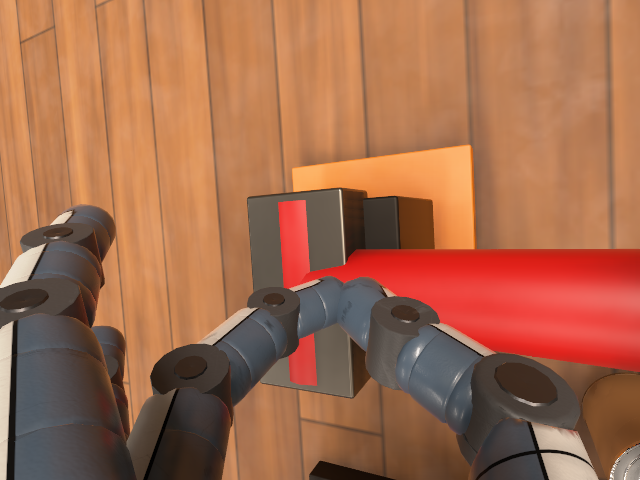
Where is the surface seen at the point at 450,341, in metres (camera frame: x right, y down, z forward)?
(0.033, 0.026, 0.098)

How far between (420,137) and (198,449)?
306 millimetres

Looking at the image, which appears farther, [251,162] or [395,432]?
[251,162]

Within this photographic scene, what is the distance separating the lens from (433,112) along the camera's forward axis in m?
0.321

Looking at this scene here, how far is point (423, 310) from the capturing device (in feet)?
0.365

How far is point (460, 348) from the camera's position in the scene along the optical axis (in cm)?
9.5

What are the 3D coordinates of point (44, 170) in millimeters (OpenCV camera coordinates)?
(-415, -105, 574)

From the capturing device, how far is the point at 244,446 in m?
0.441

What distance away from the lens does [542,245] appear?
0.962 feet

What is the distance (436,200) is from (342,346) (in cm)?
16.1

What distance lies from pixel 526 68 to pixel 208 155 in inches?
12.56

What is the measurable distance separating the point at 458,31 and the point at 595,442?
31.3 centimetres

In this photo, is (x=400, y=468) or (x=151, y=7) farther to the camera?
(x=151, y=7)

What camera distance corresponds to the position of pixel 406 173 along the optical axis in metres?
0.315

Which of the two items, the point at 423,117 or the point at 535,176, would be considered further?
the point at 423,117

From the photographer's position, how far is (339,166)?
0.341 meters

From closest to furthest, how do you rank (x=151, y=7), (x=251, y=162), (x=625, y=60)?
1. (x=625, y=60)
2. (x=251, y=162)
3. (x=151, y=7)

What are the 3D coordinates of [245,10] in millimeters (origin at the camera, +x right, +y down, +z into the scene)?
(-77, -238, 396)

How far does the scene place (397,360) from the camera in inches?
4.00

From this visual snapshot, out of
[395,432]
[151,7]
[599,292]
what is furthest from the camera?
[151,7]

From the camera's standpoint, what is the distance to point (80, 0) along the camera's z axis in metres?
0.509

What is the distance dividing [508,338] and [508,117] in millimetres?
214

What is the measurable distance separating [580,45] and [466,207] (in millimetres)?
137
